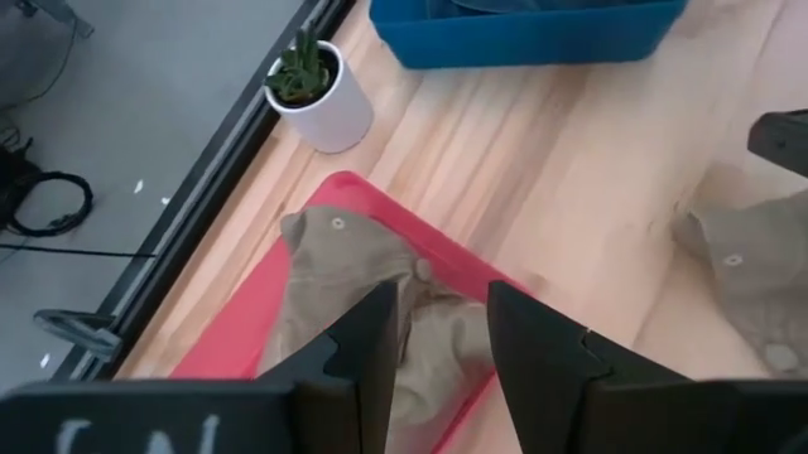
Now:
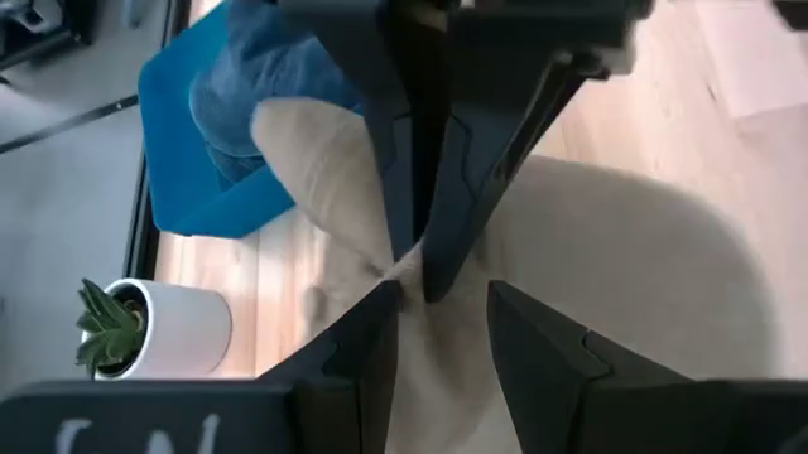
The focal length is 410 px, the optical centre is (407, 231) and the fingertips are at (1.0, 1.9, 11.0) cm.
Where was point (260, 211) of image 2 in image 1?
[440, 55]
